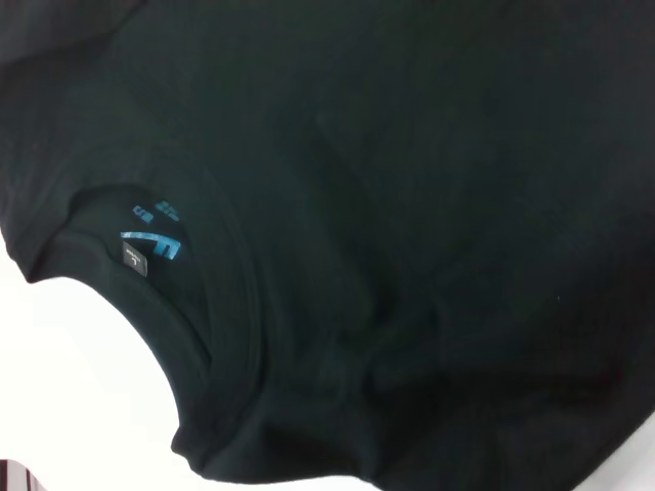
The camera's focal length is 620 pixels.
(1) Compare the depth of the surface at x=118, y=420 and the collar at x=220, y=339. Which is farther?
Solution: The surface at x=118, y=420.
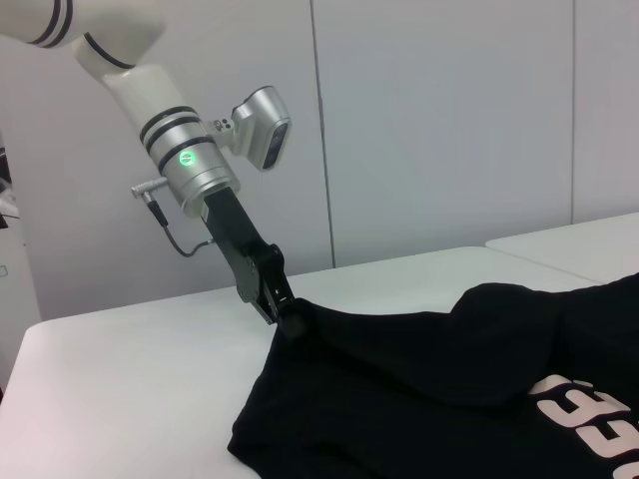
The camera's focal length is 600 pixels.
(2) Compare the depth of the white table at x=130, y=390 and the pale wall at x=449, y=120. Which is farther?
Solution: The pale wall.
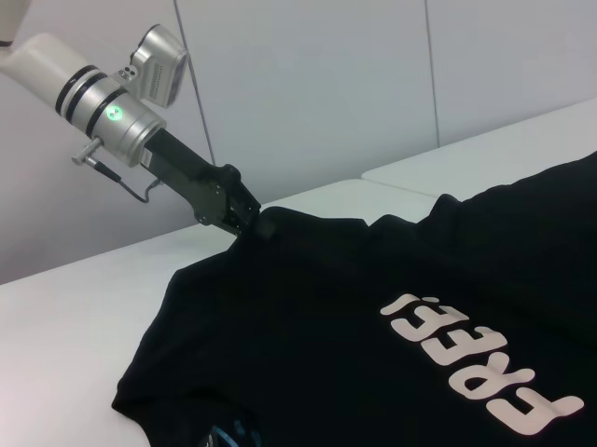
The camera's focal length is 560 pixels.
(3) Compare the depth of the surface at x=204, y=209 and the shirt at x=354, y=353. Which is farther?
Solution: The surface at x=204, y=209.
